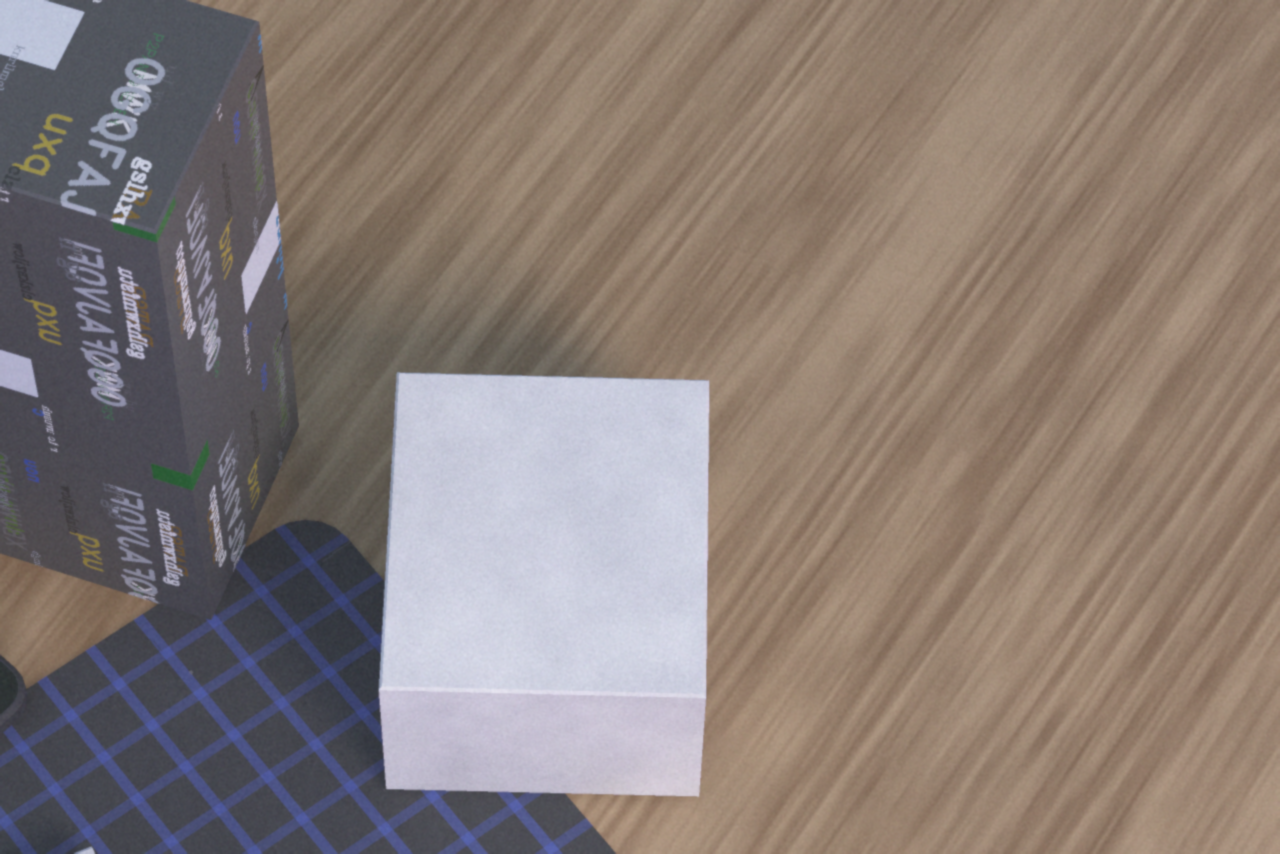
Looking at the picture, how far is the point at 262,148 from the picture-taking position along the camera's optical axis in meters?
1.15

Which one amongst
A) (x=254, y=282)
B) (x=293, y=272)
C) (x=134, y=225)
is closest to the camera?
(x=134, y=225)

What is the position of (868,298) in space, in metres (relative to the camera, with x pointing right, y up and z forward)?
(0.072, 0.040, 1.311)

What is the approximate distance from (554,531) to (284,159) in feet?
0.67

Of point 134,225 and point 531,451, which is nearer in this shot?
point 134,225

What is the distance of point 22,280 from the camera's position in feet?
3.65

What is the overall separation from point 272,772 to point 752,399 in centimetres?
19.2

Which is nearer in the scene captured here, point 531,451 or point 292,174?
point 531,451

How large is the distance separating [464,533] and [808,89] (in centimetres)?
23.8

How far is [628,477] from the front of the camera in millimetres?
1201

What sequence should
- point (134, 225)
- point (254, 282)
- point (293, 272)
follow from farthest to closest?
point (293, 272) → point (254, 282) → point (134, 225)

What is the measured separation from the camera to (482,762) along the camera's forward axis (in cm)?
120.3

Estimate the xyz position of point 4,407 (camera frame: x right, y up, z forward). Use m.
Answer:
(-0.179, 0.005, 1.177)

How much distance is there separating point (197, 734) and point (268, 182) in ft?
0.57

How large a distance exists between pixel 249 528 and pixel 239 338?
0.312 ft

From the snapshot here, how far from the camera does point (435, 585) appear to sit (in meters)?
1.18

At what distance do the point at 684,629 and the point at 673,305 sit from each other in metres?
0.16

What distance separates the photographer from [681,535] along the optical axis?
1192mm

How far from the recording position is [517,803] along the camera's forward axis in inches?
47.93

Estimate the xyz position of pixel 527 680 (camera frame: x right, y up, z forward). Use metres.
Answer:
(-0.031, -0.071, 1.167)

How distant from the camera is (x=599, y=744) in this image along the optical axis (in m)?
1.19

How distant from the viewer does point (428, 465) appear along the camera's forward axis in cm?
120.2
